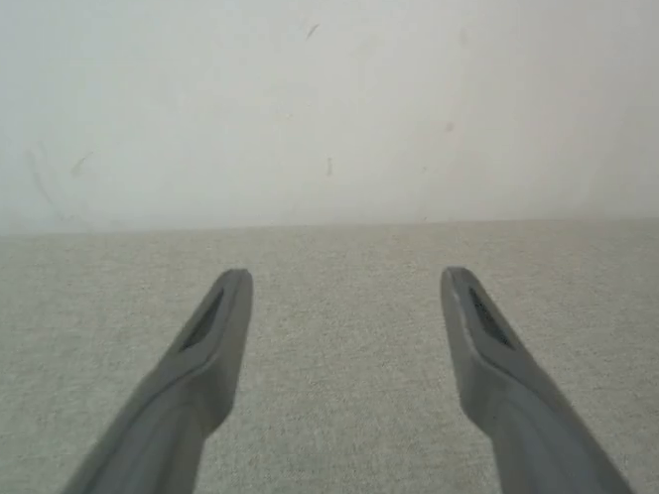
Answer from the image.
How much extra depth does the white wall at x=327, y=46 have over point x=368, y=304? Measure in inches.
Roughly 5.4 in
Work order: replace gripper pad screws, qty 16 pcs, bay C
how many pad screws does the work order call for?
It calls for 16 pcs.
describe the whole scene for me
Two dark grey gripper fingers reach in from the bottom corners, held apart with nothing between them. Below them is a plain greyish speckled surface, and behind it is a pale wall-like surface with a few scuff marks.
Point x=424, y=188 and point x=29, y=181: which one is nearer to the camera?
Point x=29, y=181
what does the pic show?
An open two-finger gripper over a bare grey surface that meets a scuffed, whitish vertical surface.
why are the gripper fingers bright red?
They're not red, they're dark grey.
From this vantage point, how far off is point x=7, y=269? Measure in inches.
Roughly 11.8 in
